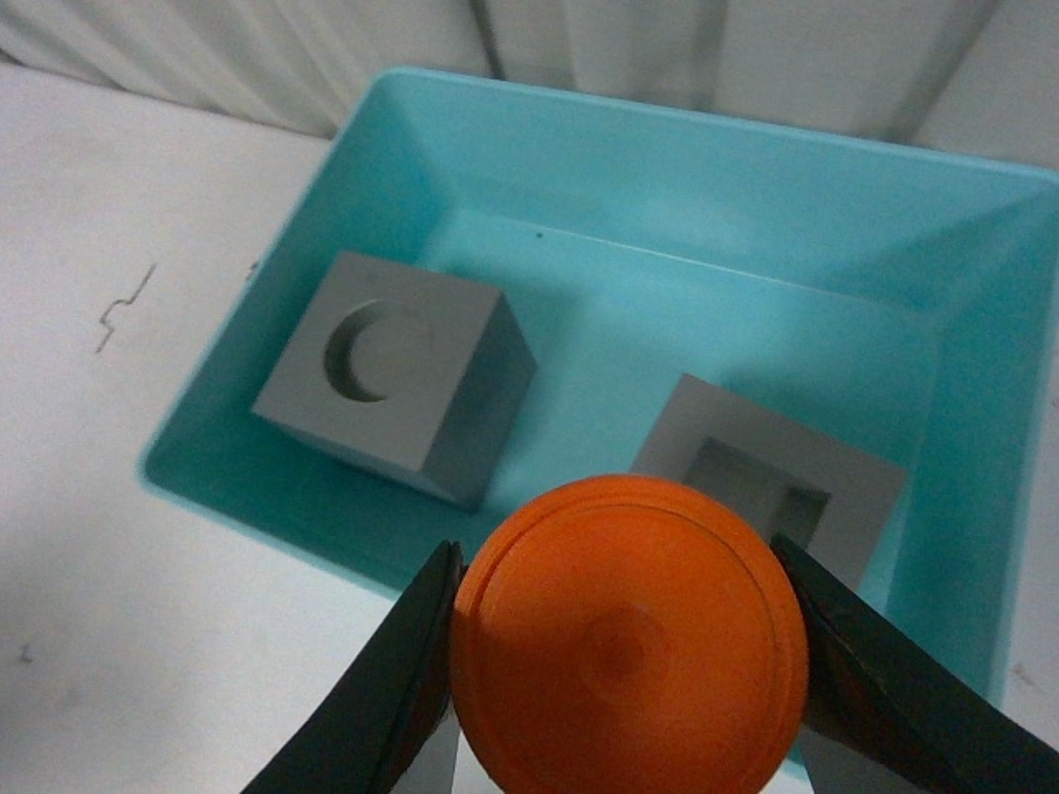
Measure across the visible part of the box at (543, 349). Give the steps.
Real size ≈ 31.2 cm
Edges: (243, 295), (1026, 438)
Apparent size = √((1026 − 243)² + (438 − 295)²) = 796 px
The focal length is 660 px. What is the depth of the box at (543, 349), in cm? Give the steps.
Depth = focal length × real size ÷ apparent size = 660 × 31.2 ÷ 796 = 25.9 cm
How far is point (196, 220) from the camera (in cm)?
46.2
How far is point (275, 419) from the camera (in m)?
0.290
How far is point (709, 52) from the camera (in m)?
0.280
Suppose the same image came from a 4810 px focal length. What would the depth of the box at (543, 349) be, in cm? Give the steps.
Depth = focal length × real size ÷ apparent size = 4810 × 31.2 ÷ 796 = 188.5 cm
